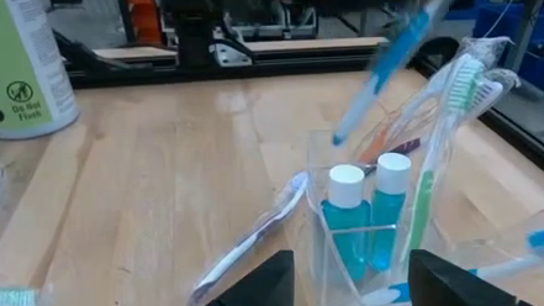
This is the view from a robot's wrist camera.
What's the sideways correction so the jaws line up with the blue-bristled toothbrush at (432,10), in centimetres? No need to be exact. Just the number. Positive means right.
6
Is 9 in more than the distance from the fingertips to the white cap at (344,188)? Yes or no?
Yes
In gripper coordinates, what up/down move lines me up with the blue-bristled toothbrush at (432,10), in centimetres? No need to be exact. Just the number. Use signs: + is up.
8
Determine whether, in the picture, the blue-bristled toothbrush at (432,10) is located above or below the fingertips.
Above
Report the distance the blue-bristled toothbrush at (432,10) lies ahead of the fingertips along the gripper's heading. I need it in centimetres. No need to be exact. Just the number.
16
